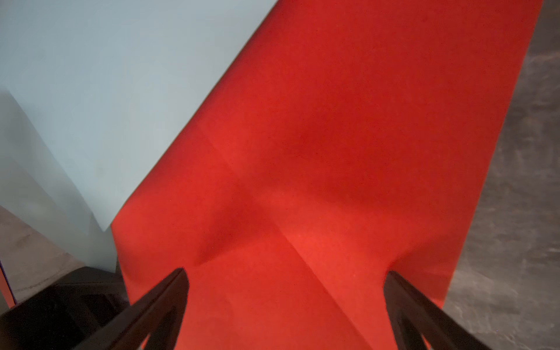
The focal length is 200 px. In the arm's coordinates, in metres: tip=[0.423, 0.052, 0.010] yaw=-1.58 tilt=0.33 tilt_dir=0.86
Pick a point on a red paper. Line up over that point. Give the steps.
Red paper: pixel (316, 183)
Going straight down, the gripper lands at: (285, 280)
Error right in the picture ≈ 0.013 m
Error up in the picture ≈ 0.048 m
Picture right, in the arm's axes = (cos(yaw), sin(yaw)) = (cos(-1.58), sin(-1.58)) = (-0.009, -1.000)
Picture up, in the arm's axes = (-sin(yaw), cos(yaw)) = (1.000, -0.009)
Move = error right · picture right + error up · picture up = 0.013 · (-0.009, -1.000) + 0.048 · (1.000, -0.009) = (0.048, -0.013) m
Target = tip + move = (0.423, 0.052) + (0.048, -0.013) = (0.471, 0.039) m
Distance to move = √(0.048² + (-0.013)²) = 0.050 m
Lined up before the move (within 0.02 m)? 0.050 ≥ 0.02, so no
